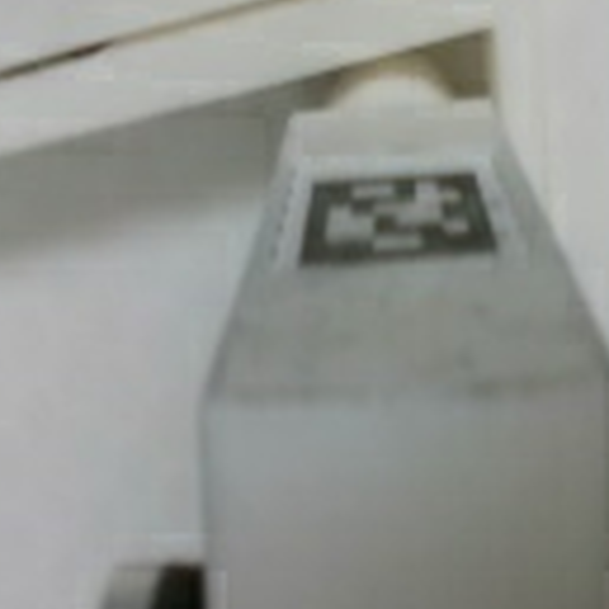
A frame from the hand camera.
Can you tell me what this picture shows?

It is a blurry close-up of a tapered grey piece with a square black-and-white marker on it, set against pale, whitish surfaces.

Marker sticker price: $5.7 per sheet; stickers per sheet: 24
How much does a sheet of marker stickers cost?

A sheet of marker stickers costs $5.7.

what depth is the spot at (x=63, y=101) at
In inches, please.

From the viewpoint of this photo, the spot at (x=63, y=101) is 4.7 inches away.

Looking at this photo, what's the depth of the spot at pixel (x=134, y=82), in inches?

The distance from the camera to the spot at pixel (x=134, y=82) comes out to 4.7 inches.

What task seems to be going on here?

The gripper seems to be reaching toward a pale surface, though the exact task isn't clear.

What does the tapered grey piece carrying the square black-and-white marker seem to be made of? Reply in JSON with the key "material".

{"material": "plastic"}

